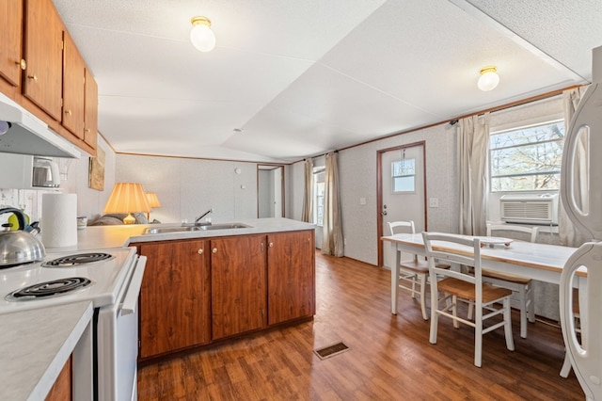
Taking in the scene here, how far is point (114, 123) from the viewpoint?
347 cm

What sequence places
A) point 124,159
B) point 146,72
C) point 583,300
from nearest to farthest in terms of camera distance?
point 583,300 → point 146,72 → point 124,159

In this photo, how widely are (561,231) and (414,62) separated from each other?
195 centimetres

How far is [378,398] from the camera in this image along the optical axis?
1.48 meters

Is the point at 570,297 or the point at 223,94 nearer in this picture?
the point at 570,297

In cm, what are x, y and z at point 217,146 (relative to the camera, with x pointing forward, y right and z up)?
(590, -190, 124)

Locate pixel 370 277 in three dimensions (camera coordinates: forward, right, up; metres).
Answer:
(3.69, 0.99, -1.10)

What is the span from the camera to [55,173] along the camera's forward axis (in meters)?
1.70

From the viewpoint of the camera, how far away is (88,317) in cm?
67

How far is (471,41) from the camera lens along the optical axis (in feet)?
5.88

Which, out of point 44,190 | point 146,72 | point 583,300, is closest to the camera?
point 583,300

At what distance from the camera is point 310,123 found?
12.2 ft

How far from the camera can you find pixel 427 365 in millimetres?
1757

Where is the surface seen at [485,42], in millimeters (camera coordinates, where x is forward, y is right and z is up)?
(1794, 1284, 1095)

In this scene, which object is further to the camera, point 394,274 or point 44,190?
point 394,274

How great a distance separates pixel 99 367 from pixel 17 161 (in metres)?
1.38

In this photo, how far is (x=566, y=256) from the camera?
5.63 ft

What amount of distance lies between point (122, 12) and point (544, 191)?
369cm

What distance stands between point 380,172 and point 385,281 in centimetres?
172

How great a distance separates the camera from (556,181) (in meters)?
2.44

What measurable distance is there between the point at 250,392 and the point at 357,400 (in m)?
0.63

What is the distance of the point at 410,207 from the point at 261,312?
2.64 metres

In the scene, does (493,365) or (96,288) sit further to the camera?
(493,365)
